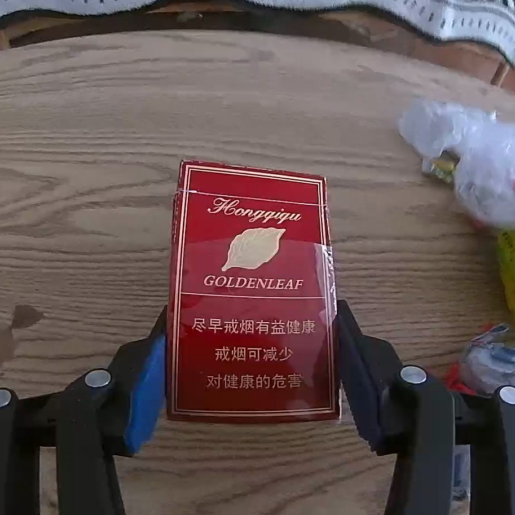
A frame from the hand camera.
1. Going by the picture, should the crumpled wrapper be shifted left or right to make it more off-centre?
Right.
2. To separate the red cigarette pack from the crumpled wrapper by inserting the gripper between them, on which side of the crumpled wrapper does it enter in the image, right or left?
Left.
